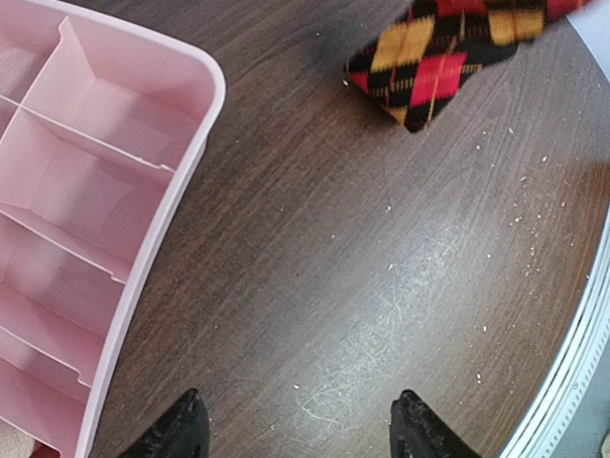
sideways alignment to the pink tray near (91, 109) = 16 cm to the left
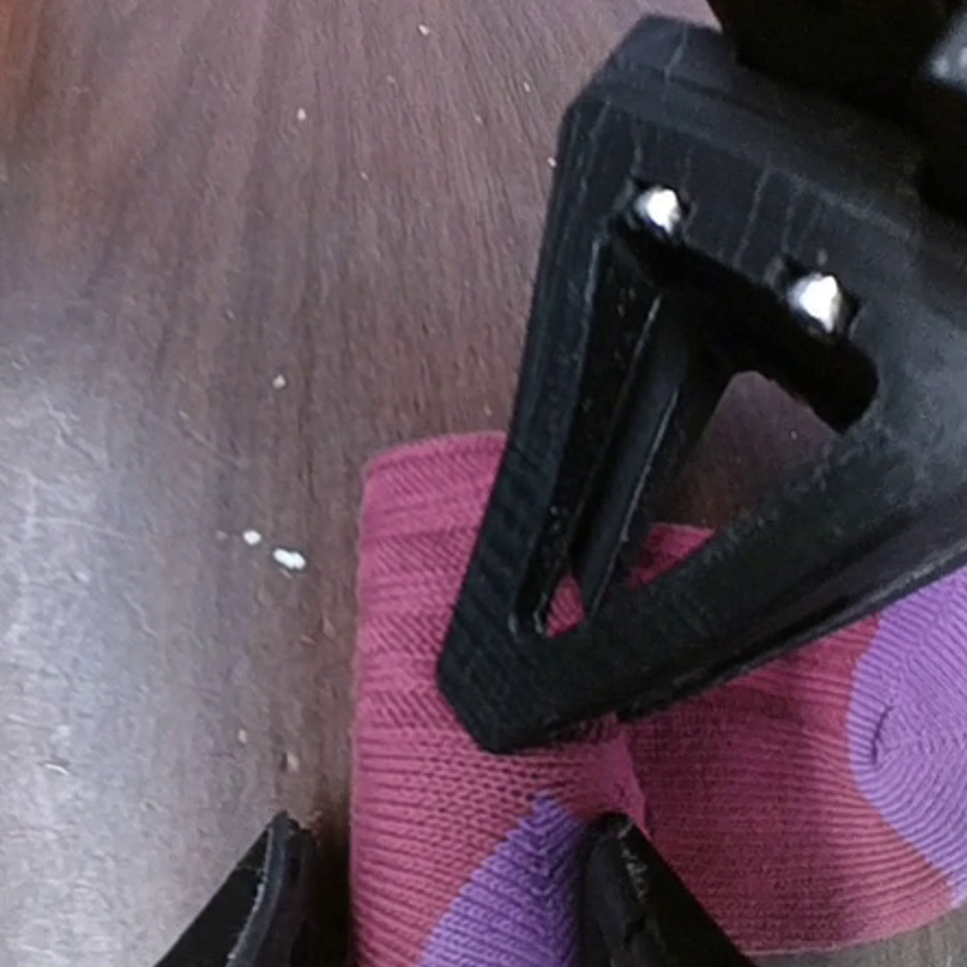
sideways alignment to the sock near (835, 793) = 7 cm to the right
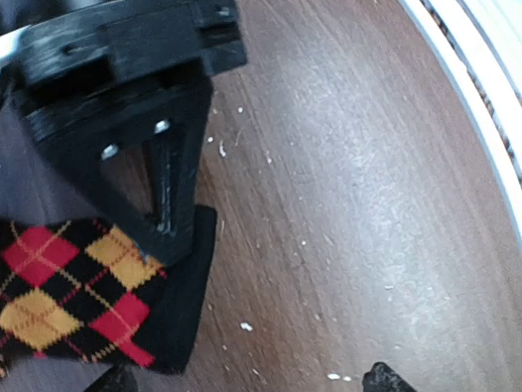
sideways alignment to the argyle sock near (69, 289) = 10 cm to the left
